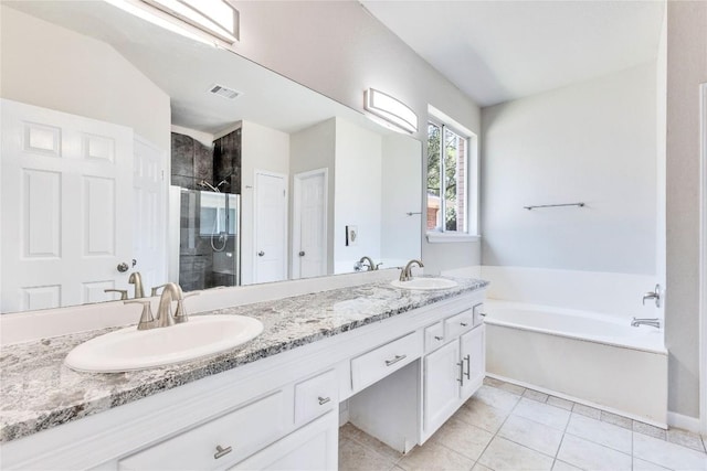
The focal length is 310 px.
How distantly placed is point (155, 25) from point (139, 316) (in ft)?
3.39

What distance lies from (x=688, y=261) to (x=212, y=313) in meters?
2.53

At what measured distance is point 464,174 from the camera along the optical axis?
3361 millimetres

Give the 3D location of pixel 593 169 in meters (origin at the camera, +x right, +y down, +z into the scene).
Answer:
(2.13, -0.59, 2.78)

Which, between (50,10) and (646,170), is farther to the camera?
(646,170)

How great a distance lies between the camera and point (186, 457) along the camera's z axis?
0.70m

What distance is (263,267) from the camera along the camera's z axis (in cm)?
147

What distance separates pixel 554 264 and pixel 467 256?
0.78 metres

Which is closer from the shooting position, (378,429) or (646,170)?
(378,429)

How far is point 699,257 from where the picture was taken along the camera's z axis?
1.76m

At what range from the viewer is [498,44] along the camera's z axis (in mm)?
2320

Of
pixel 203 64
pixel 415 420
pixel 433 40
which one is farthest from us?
pixel 433 40

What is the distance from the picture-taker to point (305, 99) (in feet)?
5.42

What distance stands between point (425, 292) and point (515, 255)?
2068 mm

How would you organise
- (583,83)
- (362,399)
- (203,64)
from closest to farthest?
(203,64), (362,399), (583,83)

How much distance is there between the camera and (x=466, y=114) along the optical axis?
3154 mm

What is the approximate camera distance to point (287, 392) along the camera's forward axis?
898mm

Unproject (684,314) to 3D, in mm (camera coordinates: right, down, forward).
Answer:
(1915, 460, 1818)

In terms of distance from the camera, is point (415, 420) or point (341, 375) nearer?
point (341, 375)

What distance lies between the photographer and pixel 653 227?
2.53 meters

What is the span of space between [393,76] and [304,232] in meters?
1.37

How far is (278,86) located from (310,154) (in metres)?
0.35

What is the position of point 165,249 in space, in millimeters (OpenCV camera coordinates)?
(-699, 53, 1165)
